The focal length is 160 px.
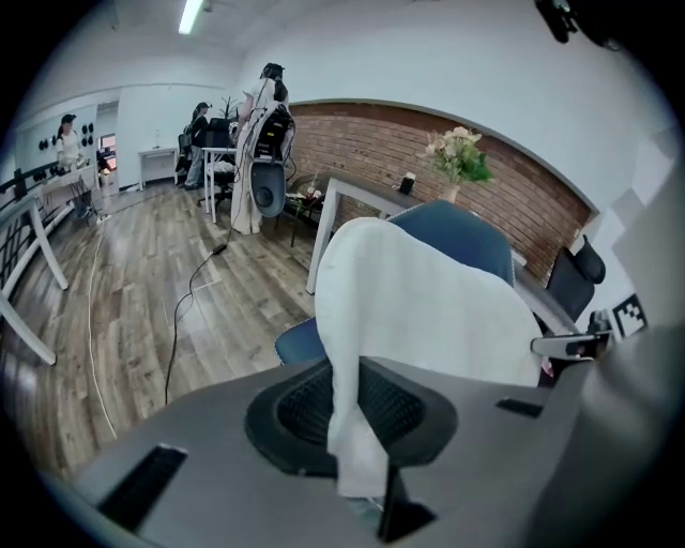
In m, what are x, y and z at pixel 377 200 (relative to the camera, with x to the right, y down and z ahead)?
(0.123, -0.286, 0.579)

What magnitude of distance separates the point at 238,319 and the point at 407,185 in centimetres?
140.0

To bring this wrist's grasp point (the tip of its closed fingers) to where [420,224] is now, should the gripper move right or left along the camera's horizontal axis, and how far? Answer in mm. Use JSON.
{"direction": "right", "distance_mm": 217}

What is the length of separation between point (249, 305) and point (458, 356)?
0.99 m

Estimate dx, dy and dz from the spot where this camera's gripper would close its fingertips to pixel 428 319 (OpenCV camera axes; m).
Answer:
(0.073, -0.011, 0.033)

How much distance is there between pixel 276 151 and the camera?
1044mm

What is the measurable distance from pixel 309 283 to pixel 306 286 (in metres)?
0.05

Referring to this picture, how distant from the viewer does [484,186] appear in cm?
83.4

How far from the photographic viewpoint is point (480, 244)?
14.60 inches

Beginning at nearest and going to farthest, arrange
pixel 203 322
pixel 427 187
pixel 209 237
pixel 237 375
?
1. pixel 237 375
2. pixel 203 322
3. pixel 427 187
4. pixel 209 237

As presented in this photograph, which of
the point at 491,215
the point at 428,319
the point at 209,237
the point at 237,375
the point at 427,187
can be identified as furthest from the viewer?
the point at 209,237

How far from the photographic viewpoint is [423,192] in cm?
110.7

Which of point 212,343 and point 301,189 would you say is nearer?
point 212,343

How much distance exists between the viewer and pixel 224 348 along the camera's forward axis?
62.7 centimetres

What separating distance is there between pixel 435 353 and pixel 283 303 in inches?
37.23

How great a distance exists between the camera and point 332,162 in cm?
147.0

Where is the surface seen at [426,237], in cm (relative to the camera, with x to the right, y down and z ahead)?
(24.0, -11.3, 44.1)

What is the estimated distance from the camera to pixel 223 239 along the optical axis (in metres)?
1.25

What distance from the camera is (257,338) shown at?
2.390ft

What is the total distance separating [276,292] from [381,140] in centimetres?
147.9

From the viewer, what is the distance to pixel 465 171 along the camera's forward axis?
43.1cm

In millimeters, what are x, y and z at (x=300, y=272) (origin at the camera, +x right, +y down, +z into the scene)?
(-346, -24, 1224)

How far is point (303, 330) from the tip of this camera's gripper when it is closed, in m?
0.33

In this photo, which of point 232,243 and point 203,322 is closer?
point 203,322

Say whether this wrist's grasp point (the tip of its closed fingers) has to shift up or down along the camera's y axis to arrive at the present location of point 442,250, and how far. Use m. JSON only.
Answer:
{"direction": "up", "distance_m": 0.124}

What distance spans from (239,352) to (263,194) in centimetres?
122.4
